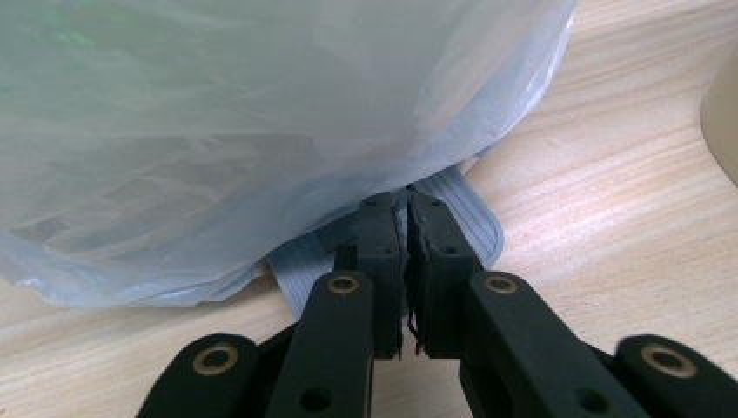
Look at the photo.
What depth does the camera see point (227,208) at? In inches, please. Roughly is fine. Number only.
3
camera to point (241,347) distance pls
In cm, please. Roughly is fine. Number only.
6
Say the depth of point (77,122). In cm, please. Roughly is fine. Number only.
5
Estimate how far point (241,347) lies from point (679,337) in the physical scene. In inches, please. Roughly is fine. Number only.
5
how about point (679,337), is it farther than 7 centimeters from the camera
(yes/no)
yes
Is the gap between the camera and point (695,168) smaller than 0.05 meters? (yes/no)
no
